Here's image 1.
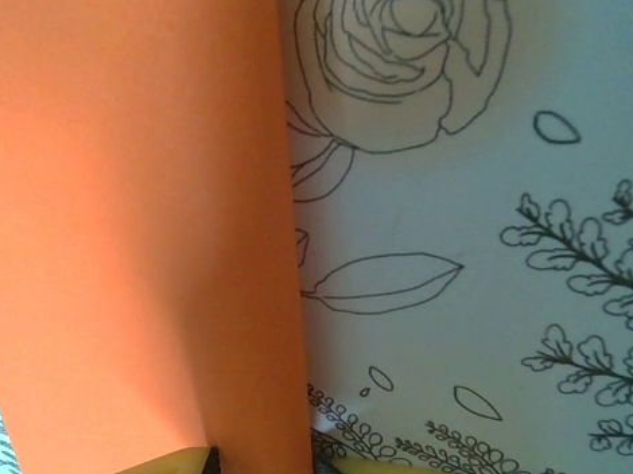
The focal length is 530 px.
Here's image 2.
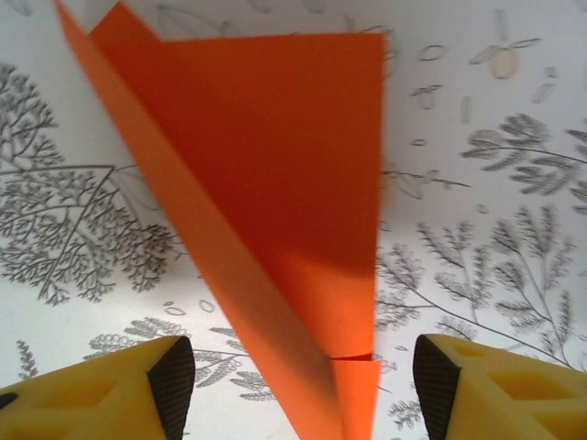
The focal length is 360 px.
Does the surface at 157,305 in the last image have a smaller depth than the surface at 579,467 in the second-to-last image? no
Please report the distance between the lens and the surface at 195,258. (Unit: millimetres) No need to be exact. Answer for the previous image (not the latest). 77
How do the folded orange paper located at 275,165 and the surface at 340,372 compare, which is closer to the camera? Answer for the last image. folded orange paper located at 275,165
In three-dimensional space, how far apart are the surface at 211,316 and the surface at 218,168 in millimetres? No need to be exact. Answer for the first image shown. 24
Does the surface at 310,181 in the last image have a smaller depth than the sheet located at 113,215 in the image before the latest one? no
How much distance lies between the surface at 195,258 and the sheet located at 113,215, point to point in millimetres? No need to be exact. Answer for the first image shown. 17
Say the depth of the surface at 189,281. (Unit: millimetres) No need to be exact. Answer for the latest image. 116
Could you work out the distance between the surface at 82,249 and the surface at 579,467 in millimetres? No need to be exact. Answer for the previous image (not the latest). 82
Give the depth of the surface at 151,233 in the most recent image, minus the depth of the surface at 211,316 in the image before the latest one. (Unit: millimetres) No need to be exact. 30
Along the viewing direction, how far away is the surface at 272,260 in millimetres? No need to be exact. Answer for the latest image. 113
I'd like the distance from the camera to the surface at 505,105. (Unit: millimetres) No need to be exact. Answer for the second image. 120
